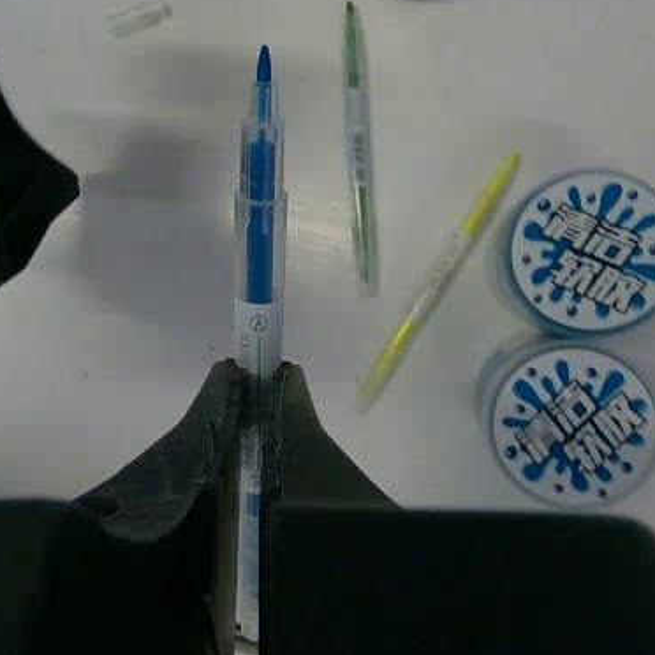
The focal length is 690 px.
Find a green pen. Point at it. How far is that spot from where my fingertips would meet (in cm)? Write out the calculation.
Where the fingertips would meet: pixel (259, 381), depth ≈ 14.9 cm
Green pen: pixel (360, 148), depth ≈ 33.5 cm
Forward = object depth − fingertip depth = 33.5 − 14.9 = 18.6 cm
Right of the fingertips ≈ 4.1 cm
Down from the fingertips ≈ -8.9 cm
Total distance = √(forward² + right² + down²) = √(18.6² + 4.1² + (-8.9)²) = 21.0 cm
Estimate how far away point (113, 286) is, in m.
0.367
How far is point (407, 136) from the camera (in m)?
0.336
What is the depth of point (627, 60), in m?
0.316
